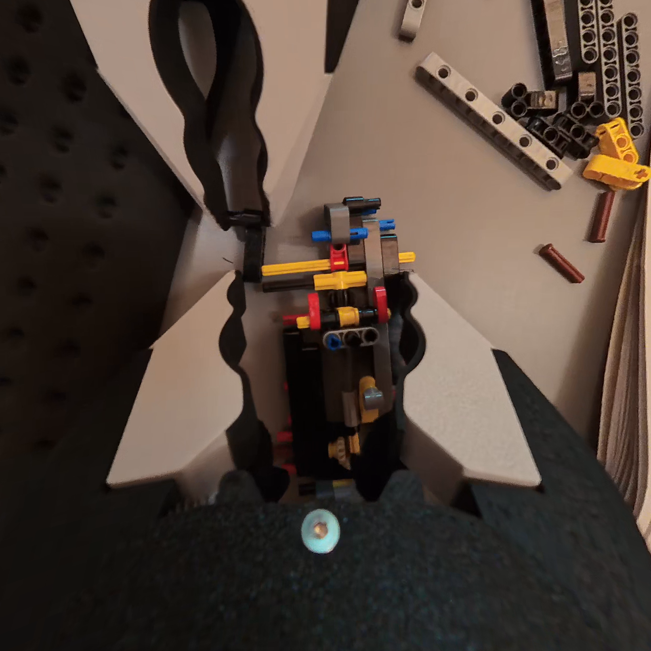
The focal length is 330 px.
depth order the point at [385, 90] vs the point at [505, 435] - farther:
point at [385, 90]
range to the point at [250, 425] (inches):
3.1
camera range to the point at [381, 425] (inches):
6.0
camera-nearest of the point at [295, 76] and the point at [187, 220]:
point at [295, 76]
